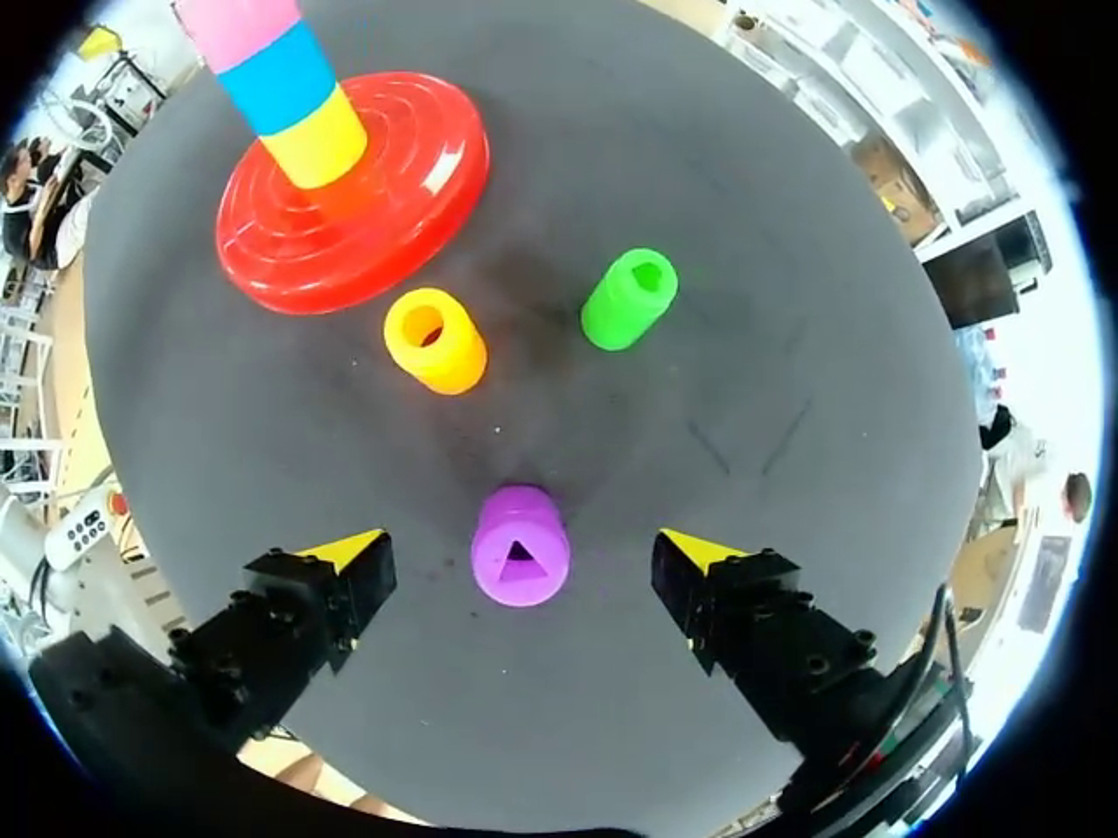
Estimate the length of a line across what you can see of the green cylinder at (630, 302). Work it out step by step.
Real size: about 2.4 cm
Edges: (603, 277), (654, 323)
Apparent size = sqrt((654 - 603)^2 + (323 - 277)^2) = 69 px
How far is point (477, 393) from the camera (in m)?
0.162
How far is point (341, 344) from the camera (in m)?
0.160
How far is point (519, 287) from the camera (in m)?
0.167
